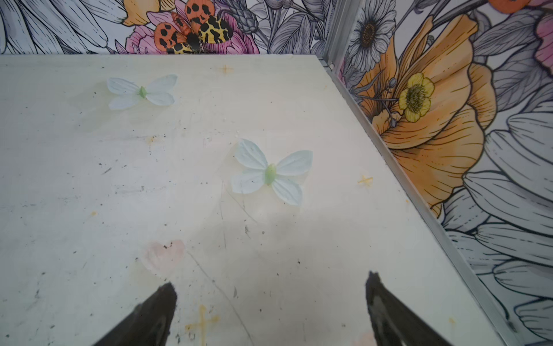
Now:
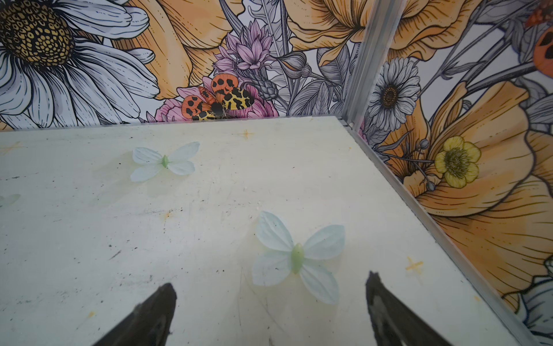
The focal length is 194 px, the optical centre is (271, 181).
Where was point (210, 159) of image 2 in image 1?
[190, 92]
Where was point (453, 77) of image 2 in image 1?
[423, 11]
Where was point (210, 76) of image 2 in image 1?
[183, 0]
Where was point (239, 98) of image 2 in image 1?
[216, 29]
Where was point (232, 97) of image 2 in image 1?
[209, 27]
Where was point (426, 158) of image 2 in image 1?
[392, 96]
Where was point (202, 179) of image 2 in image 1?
[182, 110]
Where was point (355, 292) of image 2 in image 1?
[315, 197]
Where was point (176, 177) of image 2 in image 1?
[156, 107]
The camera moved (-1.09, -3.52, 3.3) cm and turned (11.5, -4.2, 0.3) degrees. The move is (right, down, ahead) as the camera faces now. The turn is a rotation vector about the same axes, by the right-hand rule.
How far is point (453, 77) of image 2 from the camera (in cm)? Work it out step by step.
Match in image 1: (423, 11)
Lens distortion: small, but non-square pixels can throw off triangulation
Depth ≈ 25.1 cm
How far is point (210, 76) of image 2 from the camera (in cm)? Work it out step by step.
Match in image 1: (183, 0)
Lens distortion: small, but non-square pixels can throw off triangulation
Depth ≈ 37.0 cm
